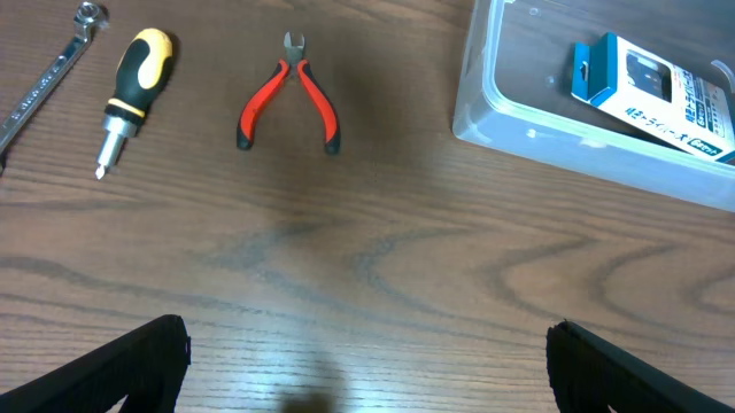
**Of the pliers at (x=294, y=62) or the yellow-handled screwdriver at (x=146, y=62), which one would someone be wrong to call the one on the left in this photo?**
The pliers.

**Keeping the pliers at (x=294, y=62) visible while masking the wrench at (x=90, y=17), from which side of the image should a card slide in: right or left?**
Left.

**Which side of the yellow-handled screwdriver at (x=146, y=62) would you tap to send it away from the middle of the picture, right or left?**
Right.

